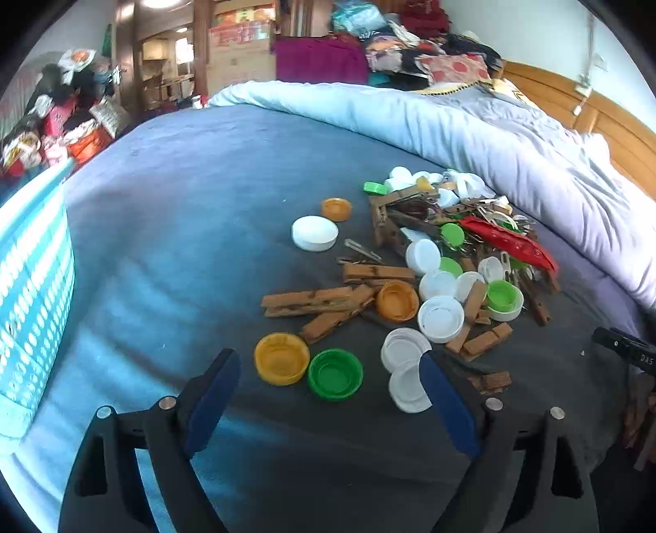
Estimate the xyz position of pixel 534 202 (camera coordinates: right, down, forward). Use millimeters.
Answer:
(323, -125, 280)

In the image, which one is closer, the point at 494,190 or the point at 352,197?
the point at 352,197

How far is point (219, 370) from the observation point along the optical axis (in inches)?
3.19

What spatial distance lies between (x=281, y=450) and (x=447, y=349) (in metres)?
0.10

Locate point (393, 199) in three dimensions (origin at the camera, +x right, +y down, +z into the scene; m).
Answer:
(0.060, -0.075, 0.214)

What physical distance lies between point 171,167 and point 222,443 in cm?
37.5

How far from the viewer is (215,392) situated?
2.91 inches

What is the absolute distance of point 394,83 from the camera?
48.10 inches

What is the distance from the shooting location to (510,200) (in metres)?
0.32

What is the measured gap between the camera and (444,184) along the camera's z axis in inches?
9.43

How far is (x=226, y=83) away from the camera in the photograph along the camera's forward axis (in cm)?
106.4

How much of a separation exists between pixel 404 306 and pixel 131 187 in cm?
37.0

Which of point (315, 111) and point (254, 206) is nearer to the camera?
point (254, 206)

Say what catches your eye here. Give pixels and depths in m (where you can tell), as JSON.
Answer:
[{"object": "green cap", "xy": [335, 374], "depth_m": 0.116}, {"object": "blue bed sheet", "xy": [185, 205], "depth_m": 0.216}, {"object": "turquoise perforated basket", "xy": [33, 287]}, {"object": "yellow cap", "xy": [282, 358], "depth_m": 0.118}, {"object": "red packet", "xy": [509, 242], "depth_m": 0.159}]

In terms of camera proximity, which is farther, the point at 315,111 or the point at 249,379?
the point at 315,111

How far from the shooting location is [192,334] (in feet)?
0.40

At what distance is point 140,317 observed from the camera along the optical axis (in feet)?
0.41

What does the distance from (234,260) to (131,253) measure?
3.84 inches
